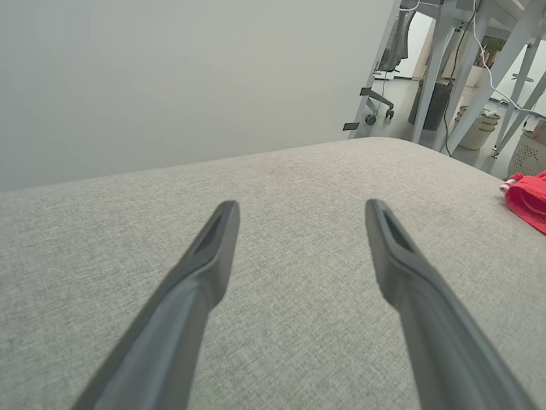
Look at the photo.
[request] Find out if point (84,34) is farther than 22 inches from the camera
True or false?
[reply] false
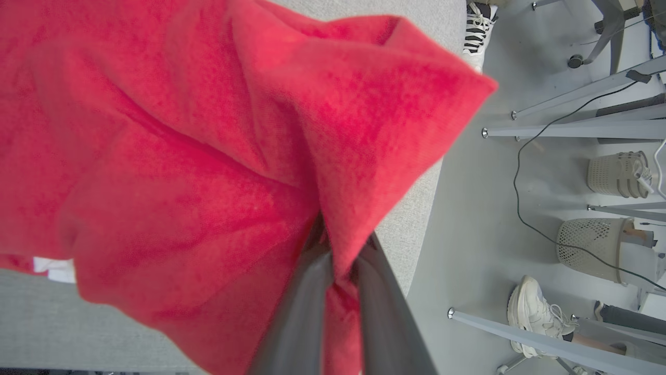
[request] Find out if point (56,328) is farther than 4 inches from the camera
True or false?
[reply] true
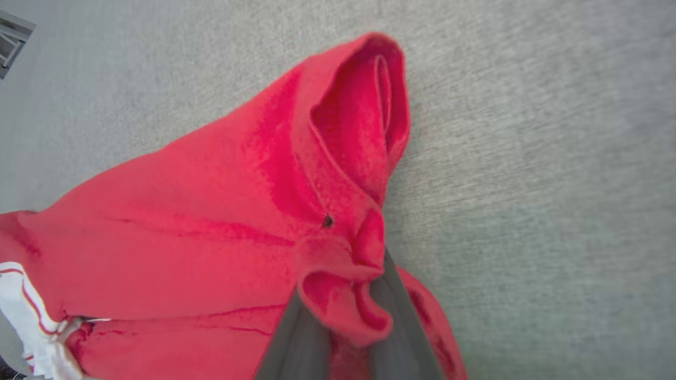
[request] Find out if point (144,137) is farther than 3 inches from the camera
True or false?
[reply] true
